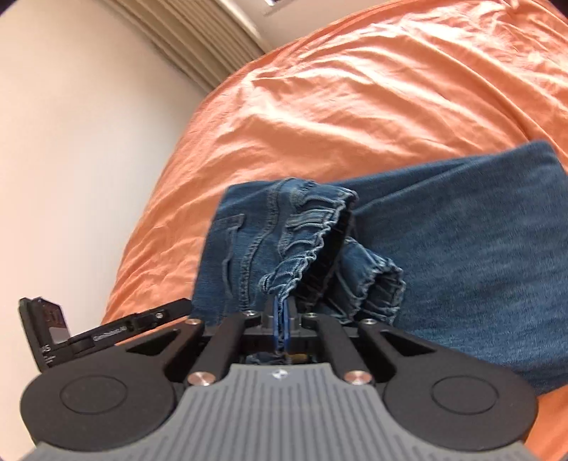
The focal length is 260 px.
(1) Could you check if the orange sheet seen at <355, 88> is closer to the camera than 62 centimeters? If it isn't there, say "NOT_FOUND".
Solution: Yep
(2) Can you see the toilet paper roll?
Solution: Nope
